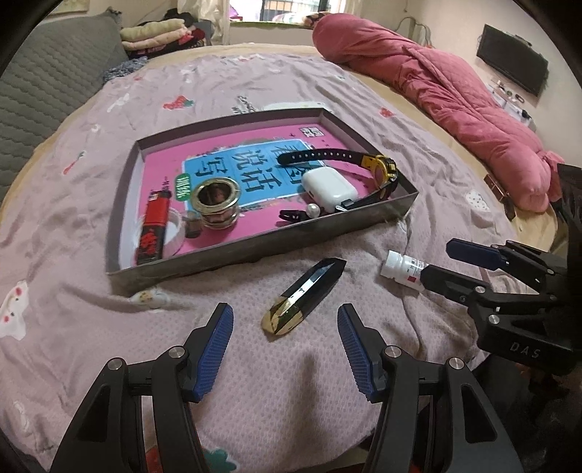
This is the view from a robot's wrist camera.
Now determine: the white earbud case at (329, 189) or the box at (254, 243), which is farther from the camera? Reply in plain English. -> The farther one is the white earbud case.
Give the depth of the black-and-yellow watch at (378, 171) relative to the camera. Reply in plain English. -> Close to 22.5 centimetres.
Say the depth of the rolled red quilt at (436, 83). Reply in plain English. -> It's about 51.5 centimetres away.
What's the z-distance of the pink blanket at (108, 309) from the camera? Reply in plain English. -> Its depth is about 13.9 centimetres.
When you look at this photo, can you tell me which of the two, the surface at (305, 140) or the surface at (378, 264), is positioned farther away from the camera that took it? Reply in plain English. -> The surface at (305, 140).
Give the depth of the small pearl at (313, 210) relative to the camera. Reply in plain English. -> Looks like 19.0 centimetres.
